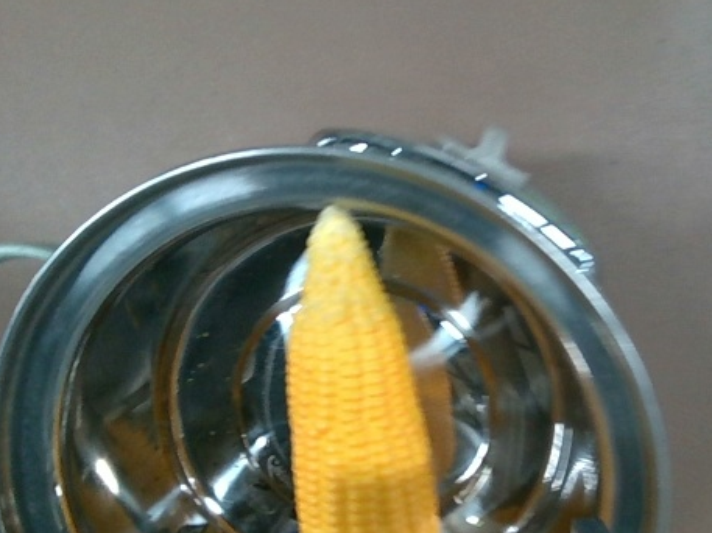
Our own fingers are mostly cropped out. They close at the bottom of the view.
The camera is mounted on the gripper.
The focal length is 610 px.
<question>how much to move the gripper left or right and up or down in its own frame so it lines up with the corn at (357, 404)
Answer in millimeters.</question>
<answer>Go 13 mm left and 29 mm up.</answer>
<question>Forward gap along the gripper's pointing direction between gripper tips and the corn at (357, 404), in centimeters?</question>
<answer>Around 2.5 cm forward.</answer>
